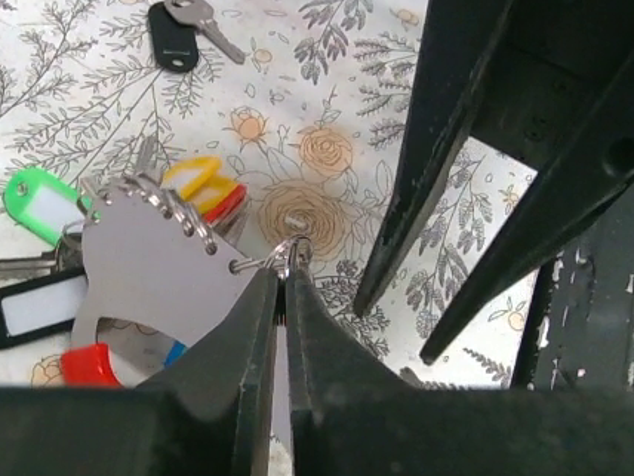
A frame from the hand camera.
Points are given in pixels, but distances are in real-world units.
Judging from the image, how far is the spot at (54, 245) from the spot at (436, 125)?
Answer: It's about 15.0 centimeters.
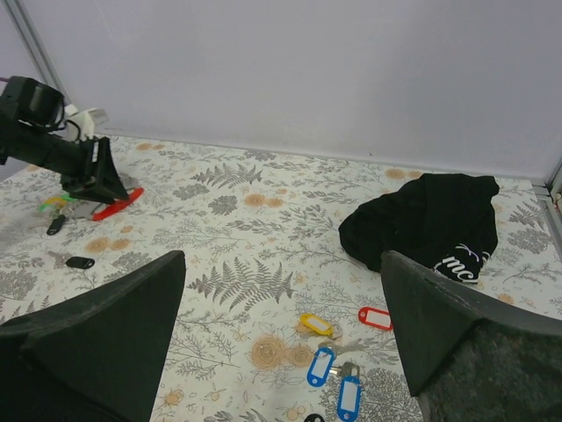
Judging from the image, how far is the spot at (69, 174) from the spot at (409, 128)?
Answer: It's about 63.9 centimeters.
